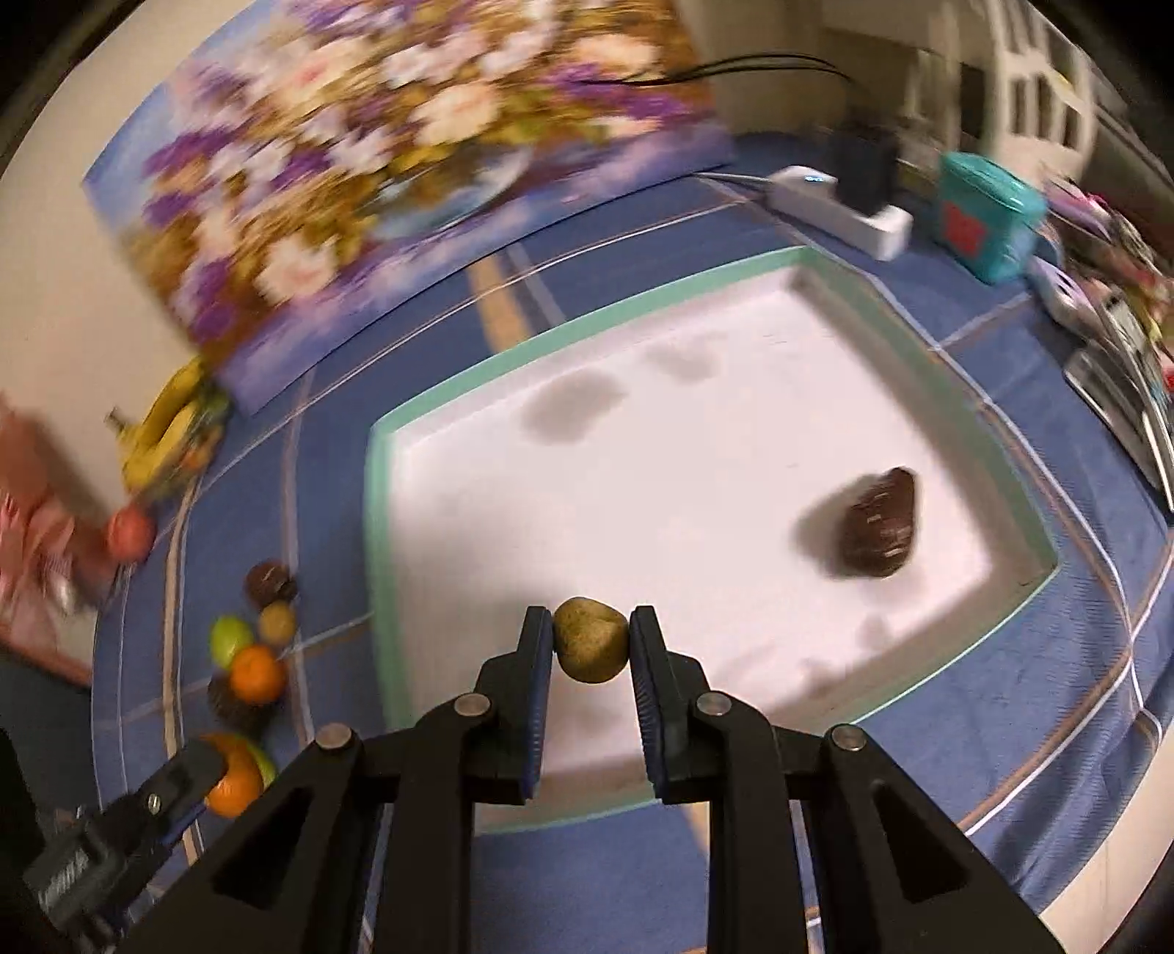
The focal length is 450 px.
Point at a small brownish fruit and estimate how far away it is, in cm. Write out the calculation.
Location: (591, 639)
Edges: (591, 599), (591, 684)
Size in pixels = 684 - 599 = 85 px
Actual size ≈ 2.5 cm
Distance from the camera = focal length × actual size / size in pixels = 450 × 2.5 / 85 = 13.2 cm
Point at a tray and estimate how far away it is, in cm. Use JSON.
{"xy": [378, 514], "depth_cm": 22.8}
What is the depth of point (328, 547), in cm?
26.5
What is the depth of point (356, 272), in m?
0.341
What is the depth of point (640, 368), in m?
0.249
